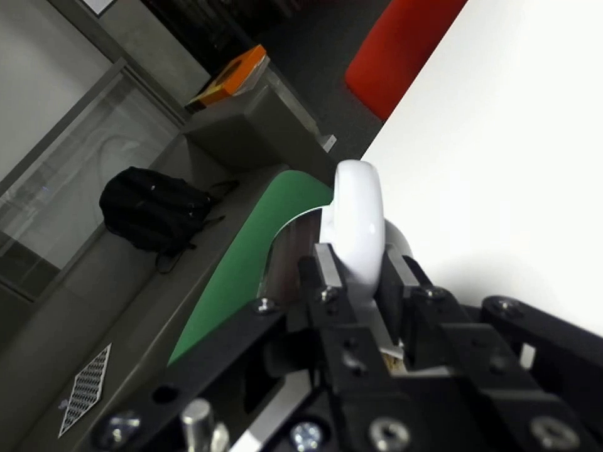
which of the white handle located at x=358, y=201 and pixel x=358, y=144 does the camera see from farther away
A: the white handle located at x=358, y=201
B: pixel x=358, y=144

B: pixel x=358, y=144

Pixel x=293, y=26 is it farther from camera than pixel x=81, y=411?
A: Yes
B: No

A: Yes

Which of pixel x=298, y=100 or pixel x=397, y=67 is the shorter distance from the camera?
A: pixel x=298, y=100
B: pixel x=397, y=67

B: pixel x=397, y=67

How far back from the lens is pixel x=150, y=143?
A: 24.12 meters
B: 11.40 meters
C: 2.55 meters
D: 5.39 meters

C: 2.55 meters

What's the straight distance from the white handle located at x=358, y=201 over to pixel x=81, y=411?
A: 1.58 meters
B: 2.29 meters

A: 1.58 meters

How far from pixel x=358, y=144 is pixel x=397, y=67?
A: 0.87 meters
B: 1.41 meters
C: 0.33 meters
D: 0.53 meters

B: 1.41 meters

